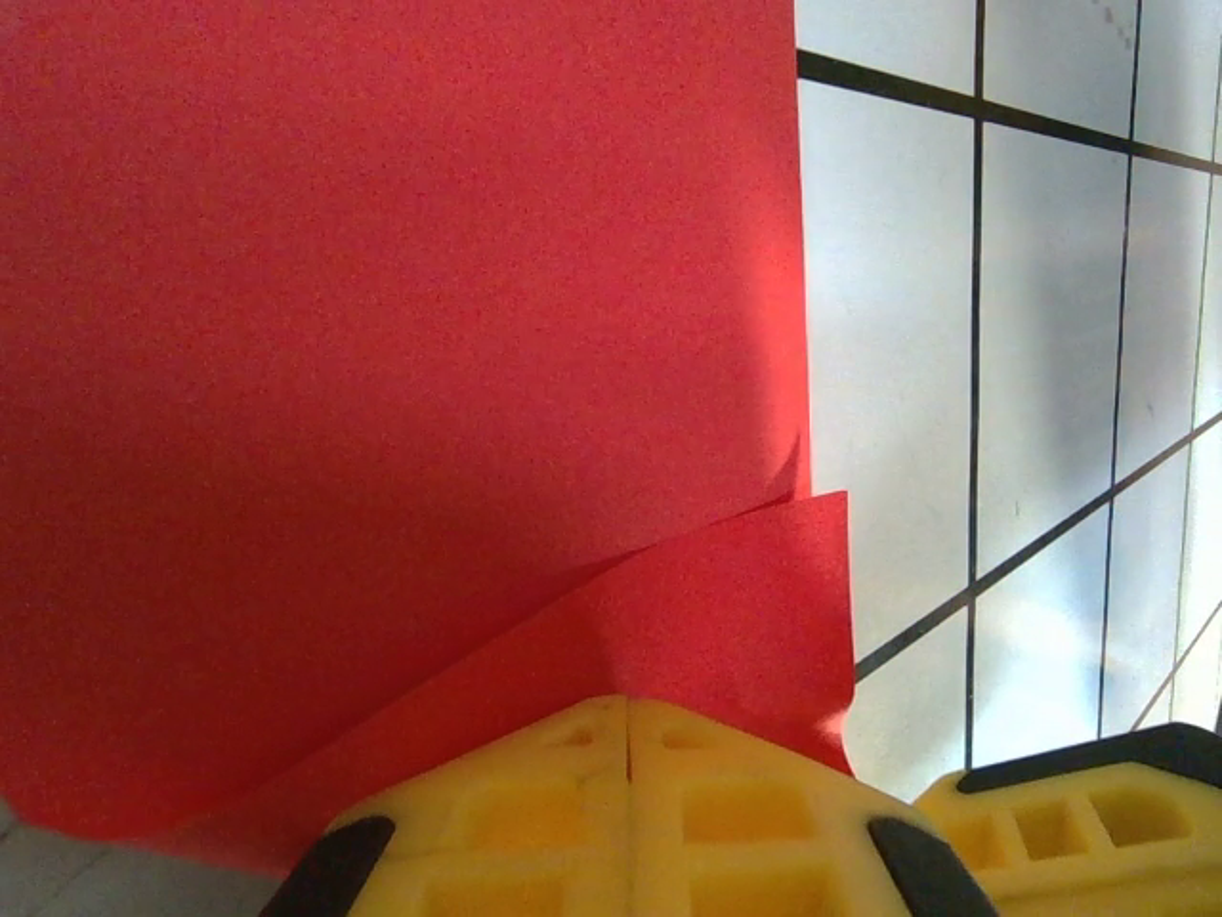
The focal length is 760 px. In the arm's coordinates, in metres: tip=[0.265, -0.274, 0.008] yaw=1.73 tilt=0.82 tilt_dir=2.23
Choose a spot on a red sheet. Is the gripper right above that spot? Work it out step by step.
Red sheet: pixel (401, 319)
Spot straight below the gripper: (612, 734)
Offset right in the image ≈ -0.028 m
Offset up in the image ≈ 0.050 m
Image right, in the arm's axes = (cos(yaw), sin(yaw)) = (cos(1.73), sin(1.73)) = (-0.159, 0.987)
Image up, in the arm's axes = (-sin(yaw), cos(yaw)) = (-0.987, -0.159)
Move = offset right · image right + offset up · image up = -0.028 · (-0.159, 0.987) + 0.050 · (-0.987, -0.159) = (-0.045, -0.036) m
Goal = tip + move = (0.265, -0.274) + (-0.045, -0.036) = (0.220, -0.310) m
Length of the move = √((-0.045)² + (-0.036)²) = 0.058 m
Lined up (within 0.02 m)? 0.058 ≥ 0.02, so no
